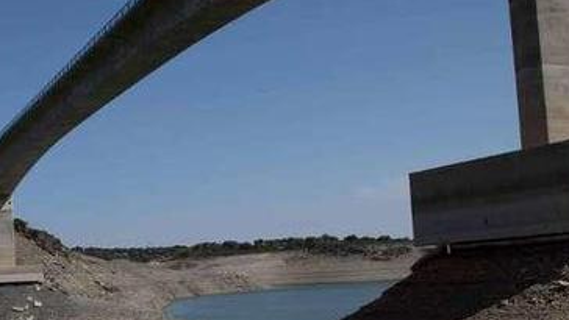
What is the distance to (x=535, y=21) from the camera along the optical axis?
19.1 m

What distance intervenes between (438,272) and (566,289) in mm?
4008

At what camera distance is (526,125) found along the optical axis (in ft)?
63.7

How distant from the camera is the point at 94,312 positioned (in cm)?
4753

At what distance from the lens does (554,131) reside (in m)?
18.9

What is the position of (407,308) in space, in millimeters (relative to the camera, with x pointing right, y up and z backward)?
(2930, -3649, -20120)

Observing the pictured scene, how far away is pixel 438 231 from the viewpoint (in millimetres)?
21325

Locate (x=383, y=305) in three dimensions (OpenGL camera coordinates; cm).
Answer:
(247, -373, -2091)

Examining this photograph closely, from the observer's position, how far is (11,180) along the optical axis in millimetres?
52985

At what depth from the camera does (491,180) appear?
1978cm

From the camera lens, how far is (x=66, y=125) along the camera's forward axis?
136 feet

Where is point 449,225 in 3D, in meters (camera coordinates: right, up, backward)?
(4.03, -1.69, -21.01)

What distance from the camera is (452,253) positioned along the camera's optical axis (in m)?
21.5
